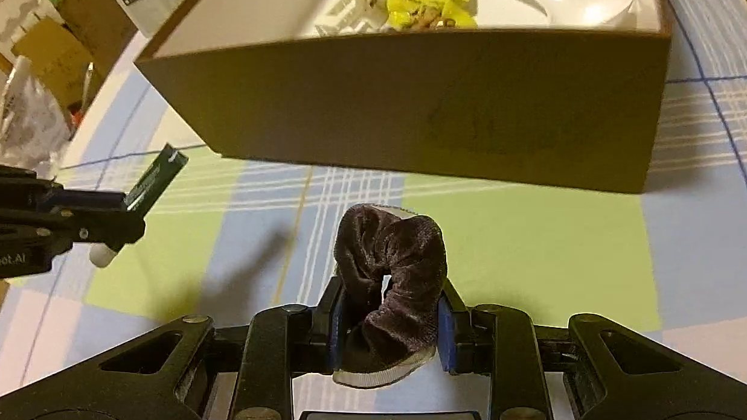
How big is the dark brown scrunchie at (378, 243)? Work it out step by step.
True size ≈ 4.5 cm
Edge pixels: (387, 209), (396, 364)
Apparent size = √((396 − 387)² + (364 − 209)²) = 155 px
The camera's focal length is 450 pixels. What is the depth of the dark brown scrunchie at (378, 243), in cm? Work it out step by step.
Depth = focal length × true size ÷ apparent size = 450 × 4.5 ÷ 155 = 13.1 cm
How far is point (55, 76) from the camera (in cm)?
104.5
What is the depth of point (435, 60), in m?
0.202
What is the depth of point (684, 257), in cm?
20.4
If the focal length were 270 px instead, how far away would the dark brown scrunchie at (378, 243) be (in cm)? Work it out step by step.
Depth = focal length × true size ÷ apparent size = 270 × 4.5 ÷ 155 = 7.8 cm
